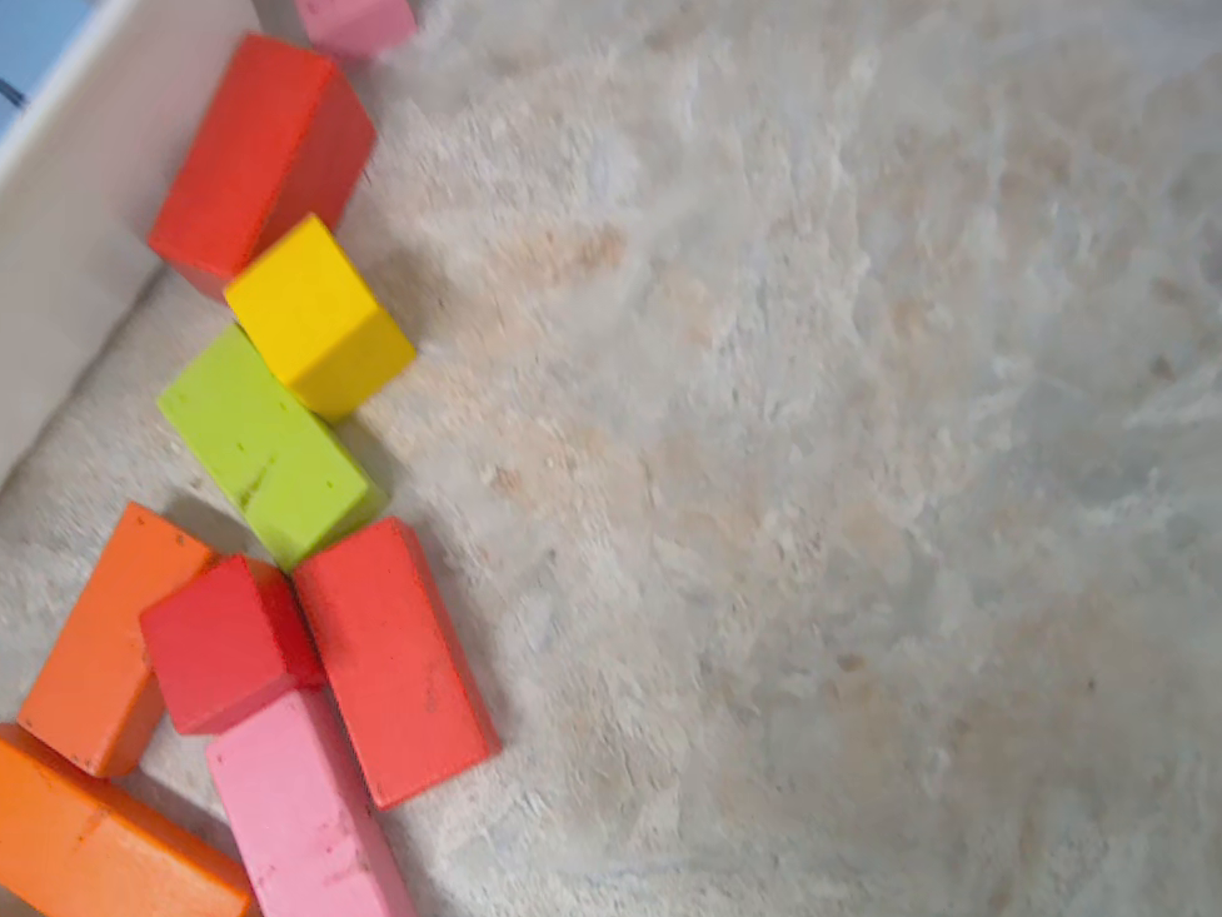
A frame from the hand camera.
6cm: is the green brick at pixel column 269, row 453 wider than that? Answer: nope
